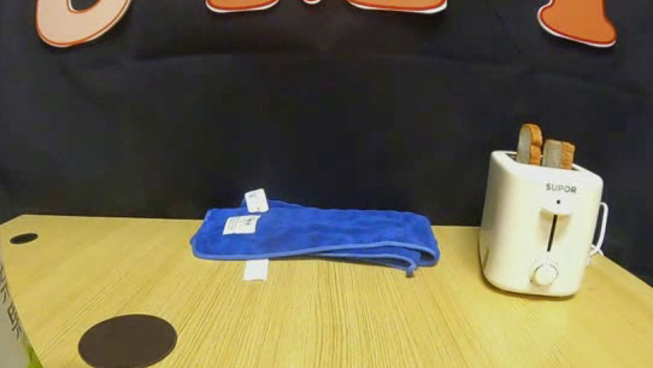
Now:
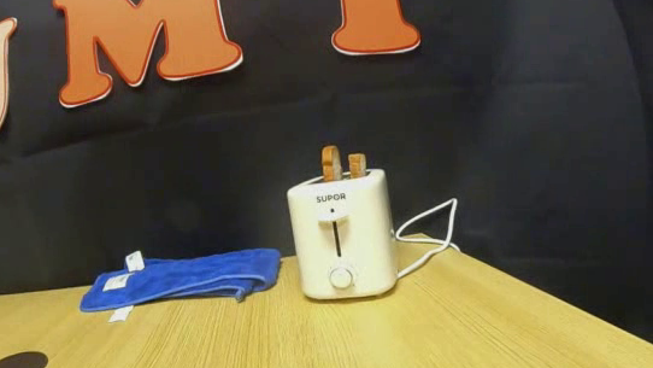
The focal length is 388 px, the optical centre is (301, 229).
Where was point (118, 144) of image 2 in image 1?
[274, 65]
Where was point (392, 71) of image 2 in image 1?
[581, 62]
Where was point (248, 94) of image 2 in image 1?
[437, 45]
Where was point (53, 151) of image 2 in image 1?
[181, 58]
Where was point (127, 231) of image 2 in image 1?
[251, 163]
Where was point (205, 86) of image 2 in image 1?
[394, 23]
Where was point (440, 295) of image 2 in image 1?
[616, 305]
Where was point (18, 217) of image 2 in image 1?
[119, 131]
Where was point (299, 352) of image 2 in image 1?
[520, 357]
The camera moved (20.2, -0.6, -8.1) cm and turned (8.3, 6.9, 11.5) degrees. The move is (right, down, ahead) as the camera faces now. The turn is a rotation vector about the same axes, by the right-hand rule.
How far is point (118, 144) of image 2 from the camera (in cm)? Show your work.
Match in image 1: (274, 65)
Lens distortion: too large to triangulate
Estimated depth ≈ 71.7 cm
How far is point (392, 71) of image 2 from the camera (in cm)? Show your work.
Match in image 1: (581, 62)
Lens distortion: too large to triangulate
Estimated depth ≈ 69.7 cm
